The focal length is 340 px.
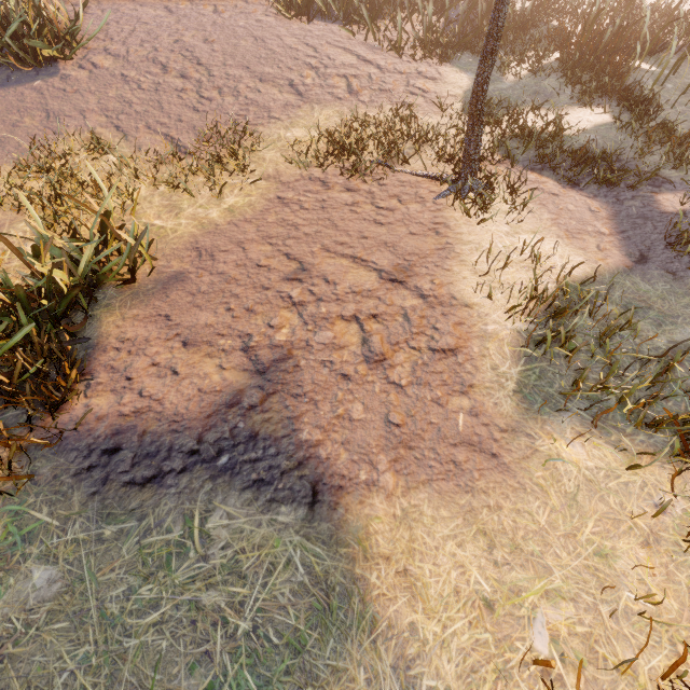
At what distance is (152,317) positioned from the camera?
4.06m

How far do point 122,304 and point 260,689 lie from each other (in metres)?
4.00

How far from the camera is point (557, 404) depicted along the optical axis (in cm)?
326

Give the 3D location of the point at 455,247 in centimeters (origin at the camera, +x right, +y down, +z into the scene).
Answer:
(157, -138, 489)

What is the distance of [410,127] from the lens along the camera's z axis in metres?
6.61

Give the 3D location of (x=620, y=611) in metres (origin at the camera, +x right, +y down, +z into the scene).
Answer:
(1.82, 1.76, 2.28)

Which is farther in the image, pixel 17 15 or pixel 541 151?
pixel 17 15

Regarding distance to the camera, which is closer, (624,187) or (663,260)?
(663,260)

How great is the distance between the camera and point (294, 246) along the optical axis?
4.95 metres

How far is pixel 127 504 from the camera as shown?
2.73m

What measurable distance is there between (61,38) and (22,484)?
30.7ft

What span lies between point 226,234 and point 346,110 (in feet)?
14.7

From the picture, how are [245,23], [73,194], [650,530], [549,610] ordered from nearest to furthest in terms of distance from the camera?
[549,610] → [650,530] → [73,194] → [245,23]

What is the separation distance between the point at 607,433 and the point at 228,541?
3.31 m

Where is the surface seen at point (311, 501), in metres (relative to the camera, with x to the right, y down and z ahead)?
(-0.27, 1.24, 2.73)

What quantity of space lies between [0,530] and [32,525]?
0.23m

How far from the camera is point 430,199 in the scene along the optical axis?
571 centimetres

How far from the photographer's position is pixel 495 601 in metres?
2.32

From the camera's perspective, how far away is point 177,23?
28.6 ft

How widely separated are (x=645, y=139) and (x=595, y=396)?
19.8ft

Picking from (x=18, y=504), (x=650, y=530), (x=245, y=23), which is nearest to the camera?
(x=650, y=530)

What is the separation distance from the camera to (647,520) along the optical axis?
8.61 feet

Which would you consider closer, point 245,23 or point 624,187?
point 624,187
